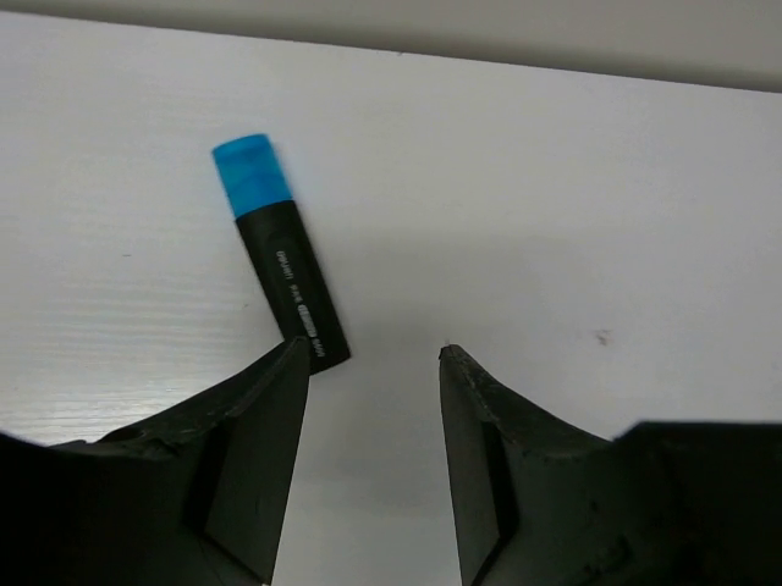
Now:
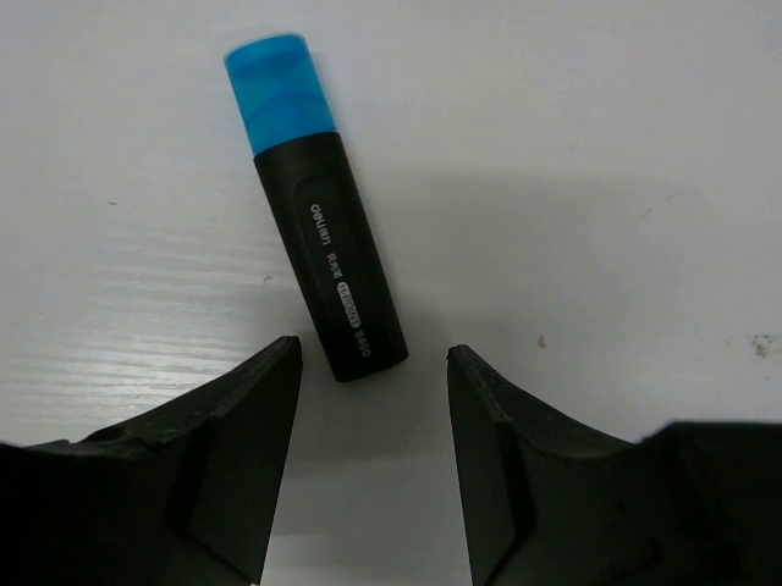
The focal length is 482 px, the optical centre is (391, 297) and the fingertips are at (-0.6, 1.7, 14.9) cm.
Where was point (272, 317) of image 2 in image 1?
[249, 334]
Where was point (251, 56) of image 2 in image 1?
[231, 149]
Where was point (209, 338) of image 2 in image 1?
[200, 355]
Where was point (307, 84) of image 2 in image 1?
[271, 168]
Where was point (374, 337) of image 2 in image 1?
[327, 343]
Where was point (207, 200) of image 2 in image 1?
[199, 251]
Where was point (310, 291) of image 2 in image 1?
[279, 312]
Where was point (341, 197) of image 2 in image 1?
[298, 245]
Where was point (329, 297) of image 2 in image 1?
[292, 315]
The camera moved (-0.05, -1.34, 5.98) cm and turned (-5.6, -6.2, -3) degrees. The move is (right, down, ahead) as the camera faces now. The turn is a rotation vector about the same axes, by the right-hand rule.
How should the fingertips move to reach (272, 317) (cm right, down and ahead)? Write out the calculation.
Same point in image 1: (249, 334)
Lens distortion: small
With the camera's turn undone = (249, 334) rotated by (5.6, 6.2, 3) degrees = (304, 281)
Shift in y = 281 - 317 = -36 px
Pixels from centre = 281 - 297 = -16 px
Depth = (focal length * move down - pixels from centre * move ahead) / shift = (482 * (-1.34) - (-16) * 5.98) / (-36) = (-645.88 - (-95.68)) / (-36) = -550.2 / (-36) = 15.3 cm
Right of the camera = (x - centre x) * depth / focal length = (272 - 391) * 15.3 / 482 = -3.8 cm
Down from the camera = (y - centre y) * depth / focal length = (317 - 297) * 15.3 / 482 = 0.6 cm
Offset = (right, down, depth) - fingertips = (-3.8, 0.6, 15.3) - (-0.6, 1.7, 14.9) = (-3.2, -1.1, 0.4) cm
If I closed now, would that point be between the fingertips? maybe
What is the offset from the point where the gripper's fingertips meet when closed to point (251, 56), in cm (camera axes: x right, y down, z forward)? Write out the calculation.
Same point in image 1: (231, 149)
Lens distortion: small
With the camera's turn undone = (231, 149) rotated by (5.6, 6.2, 3) degrees = (292, 94)
Shift in x = 292 - 251 = 41 px
Pixels from centre = 292 - 391 = -99 px
Depth = (focal length * move right - pixels from centre * move ahead) / shift = (482 * (-0.05) - (-99) * 5.98) / 41 = (-24.1 - (-592.02)) / 41 = 567.92 / 41 = 13.9 cm
Right of the camera = (x - centre x) * depth / focal length = (251 - 391) * 13.9 / 482 = -4.0 cm
Down from the camera = (y - centre y) * depth / focal length = (56 - 297) * 13.9 / 482 = -7.0 cm
Offset = (right, down, depth) - fingertips = (-4.0, -7.0, 13.9) - (-0.6, 1.7, 14.9) = (-3.4, -8.7, -1.0) cm
If I closed now, would that point be between the fingertips? no
